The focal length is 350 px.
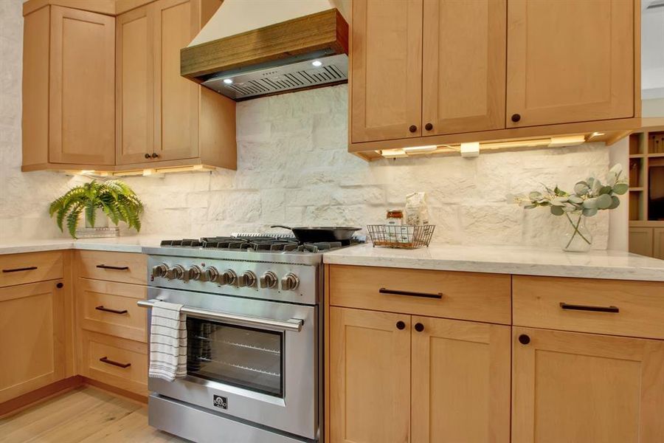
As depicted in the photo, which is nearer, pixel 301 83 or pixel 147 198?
pixel 301 83

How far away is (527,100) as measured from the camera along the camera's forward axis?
142 centimetres

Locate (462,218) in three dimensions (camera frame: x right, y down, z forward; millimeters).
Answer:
(690, -14, 1850)

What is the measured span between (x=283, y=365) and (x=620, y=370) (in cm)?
116

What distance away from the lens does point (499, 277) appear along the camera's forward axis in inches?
47.4

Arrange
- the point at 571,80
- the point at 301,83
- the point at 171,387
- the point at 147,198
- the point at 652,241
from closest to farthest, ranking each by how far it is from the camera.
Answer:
the point at 571,80
the point at 171,387
the point at 301,83
the point at 147,198
the point at 652,241

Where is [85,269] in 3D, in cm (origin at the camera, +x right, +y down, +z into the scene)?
(-146, 28, 208)

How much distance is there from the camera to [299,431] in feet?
4.69

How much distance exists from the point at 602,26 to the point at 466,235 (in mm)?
1008

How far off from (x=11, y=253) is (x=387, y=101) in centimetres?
210

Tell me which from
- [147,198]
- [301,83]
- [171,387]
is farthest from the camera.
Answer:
[147,198]

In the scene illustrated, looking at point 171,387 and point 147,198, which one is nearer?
point 171,387

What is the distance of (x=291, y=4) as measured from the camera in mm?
1708

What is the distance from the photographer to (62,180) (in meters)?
2.62

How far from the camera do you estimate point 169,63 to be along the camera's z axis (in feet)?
7.30

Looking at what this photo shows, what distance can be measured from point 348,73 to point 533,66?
80cm

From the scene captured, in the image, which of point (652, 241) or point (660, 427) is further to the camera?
point (652, 241)

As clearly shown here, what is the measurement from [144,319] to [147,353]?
0.61ft

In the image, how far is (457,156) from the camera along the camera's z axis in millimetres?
1857

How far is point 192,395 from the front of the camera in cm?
165

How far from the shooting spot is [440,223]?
189cm

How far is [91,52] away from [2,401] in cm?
217

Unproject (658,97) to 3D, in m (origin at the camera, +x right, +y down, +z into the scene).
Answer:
(3.91, -1.49, 4.20)
